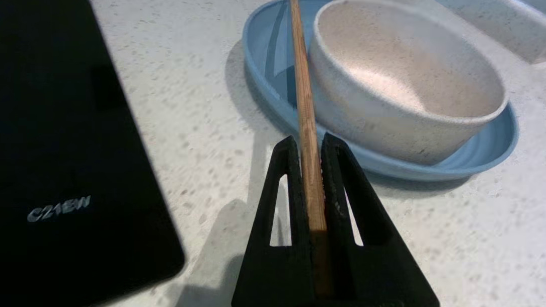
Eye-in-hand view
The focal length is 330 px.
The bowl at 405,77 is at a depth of 0.248 m.
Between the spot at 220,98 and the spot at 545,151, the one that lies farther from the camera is the spot at 545,151.
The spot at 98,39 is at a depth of 0.217 m.
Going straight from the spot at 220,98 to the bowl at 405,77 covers 0.143 m.
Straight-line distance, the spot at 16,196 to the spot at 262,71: 0.153 m.
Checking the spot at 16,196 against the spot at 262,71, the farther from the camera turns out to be the spot at 262,71.
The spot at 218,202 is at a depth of 0.156 m.
